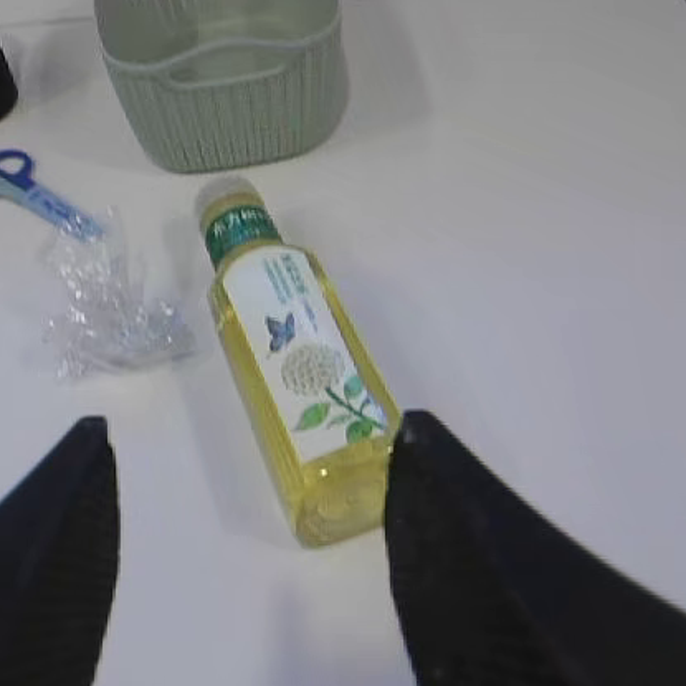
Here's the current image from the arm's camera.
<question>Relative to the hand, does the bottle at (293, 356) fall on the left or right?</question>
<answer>right</answer>
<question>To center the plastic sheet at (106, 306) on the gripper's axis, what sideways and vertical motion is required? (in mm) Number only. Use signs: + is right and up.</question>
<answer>[-76, -144]</answer>
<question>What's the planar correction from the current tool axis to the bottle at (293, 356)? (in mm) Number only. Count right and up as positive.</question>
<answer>[24, -111]</answer>
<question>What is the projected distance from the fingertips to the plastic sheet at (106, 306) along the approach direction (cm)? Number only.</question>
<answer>32.4</answer>
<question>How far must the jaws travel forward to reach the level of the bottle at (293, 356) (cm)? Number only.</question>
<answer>21.0</answer>
